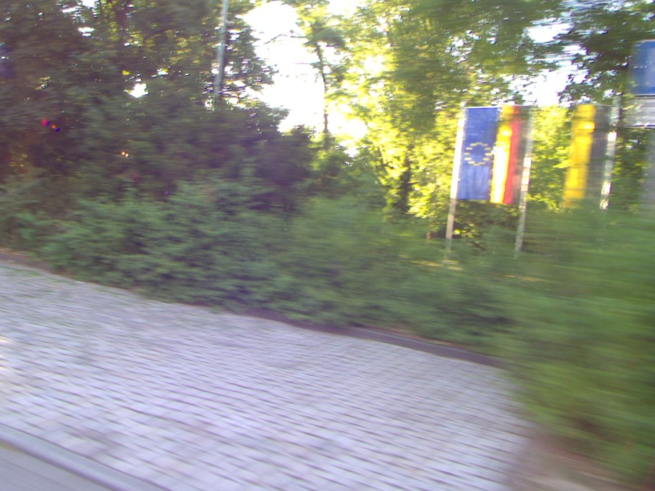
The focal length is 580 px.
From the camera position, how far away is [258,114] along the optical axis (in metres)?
11.7

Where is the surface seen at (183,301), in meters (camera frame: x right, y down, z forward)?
(-2.34, 0.88, 9.20)

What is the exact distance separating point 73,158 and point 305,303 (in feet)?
34.7

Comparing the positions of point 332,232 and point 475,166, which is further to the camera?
point 475,166

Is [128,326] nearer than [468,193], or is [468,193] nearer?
[128,326]

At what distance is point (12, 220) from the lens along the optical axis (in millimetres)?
12458

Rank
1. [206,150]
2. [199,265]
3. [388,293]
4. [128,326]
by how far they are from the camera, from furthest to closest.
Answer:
[206,150] → [199,265] → [388,293] → [128,326]

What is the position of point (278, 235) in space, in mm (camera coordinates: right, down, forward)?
(-802, -160, 9270)

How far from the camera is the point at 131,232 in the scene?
34.2 ft

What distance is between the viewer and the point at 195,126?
10.5m

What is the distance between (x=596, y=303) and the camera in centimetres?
443

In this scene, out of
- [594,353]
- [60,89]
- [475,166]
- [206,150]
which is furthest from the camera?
[475,166]

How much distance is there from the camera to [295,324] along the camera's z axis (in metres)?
8.53

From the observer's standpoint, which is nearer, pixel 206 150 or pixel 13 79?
pixel 206 150

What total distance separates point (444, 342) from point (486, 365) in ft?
2.17

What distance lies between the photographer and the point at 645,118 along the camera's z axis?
489 cm

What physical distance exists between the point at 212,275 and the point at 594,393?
6.40 meters

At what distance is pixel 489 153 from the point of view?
27255 mm

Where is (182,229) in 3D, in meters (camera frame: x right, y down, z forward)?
(-2.42, -0.24, 9.39)

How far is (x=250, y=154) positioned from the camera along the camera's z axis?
11448 mm

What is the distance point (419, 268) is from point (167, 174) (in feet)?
15.7

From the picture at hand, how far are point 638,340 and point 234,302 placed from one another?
235 inches

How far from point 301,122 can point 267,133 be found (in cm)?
144
